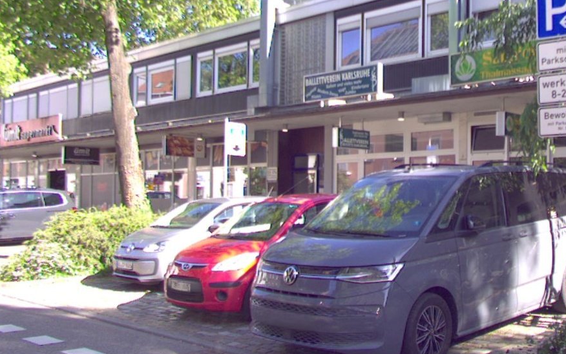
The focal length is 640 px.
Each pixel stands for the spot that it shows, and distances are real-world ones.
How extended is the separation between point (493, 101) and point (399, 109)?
96.8 inches

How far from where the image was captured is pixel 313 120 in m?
17.9

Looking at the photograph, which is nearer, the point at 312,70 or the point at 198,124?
the point at 312,70

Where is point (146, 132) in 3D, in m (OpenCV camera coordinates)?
(-4.47, -1.48, 22.94)

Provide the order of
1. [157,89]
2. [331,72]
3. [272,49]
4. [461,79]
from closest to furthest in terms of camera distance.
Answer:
[461,79] → [331,72] → [272,49] → [157,89]

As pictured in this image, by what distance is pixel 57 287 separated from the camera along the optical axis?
12.0m

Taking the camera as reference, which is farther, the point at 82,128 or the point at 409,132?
the point at 82,128

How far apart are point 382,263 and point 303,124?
1378cm

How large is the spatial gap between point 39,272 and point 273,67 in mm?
10688

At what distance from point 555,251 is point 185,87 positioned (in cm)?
1978

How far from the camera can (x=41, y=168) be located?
114 ft

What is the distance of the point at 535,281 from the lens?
268 inches

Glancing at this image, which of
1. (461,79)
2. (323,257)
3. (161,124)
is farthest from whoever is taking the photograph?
(161,124)

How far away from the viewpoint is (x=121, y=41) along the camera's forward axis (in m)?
14.7

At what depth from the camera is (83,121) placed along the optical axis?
1240 inches

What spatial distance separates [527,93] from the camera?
1255 centimetres

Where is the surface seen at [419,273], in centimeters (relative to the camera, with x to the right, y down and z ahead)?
(119, 82, 550)

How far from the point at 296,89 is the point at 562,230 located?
1382 cm

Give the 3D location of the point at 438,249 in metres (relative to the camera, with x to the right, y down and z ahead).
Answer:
(1.43, 0.64, 5.75)

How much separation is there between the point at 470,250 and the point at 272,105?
50.7ft

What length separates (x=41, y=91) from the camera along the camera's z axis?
115ft

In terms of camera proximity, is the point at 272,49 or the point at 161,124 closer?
the point at 272,49

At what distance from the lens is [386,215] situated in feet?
21.3
